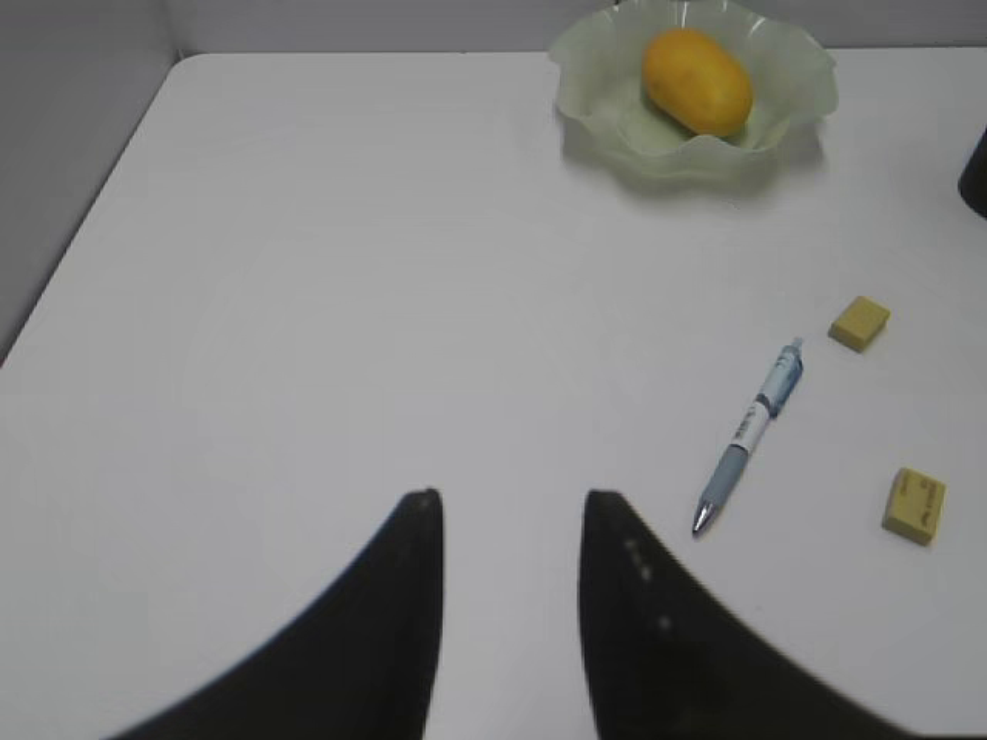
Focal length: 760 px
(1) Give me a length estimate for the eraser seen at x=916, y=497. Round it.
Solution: The physical length of the eraser seen at x=916, y=497 comes to roughly 3 cm.
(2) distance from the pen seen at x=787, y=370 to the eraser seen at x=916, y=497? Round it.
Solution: The distance from the pen seen at x=787, y=370 to the eraser seen at x=916, y=497 is 9 cm.
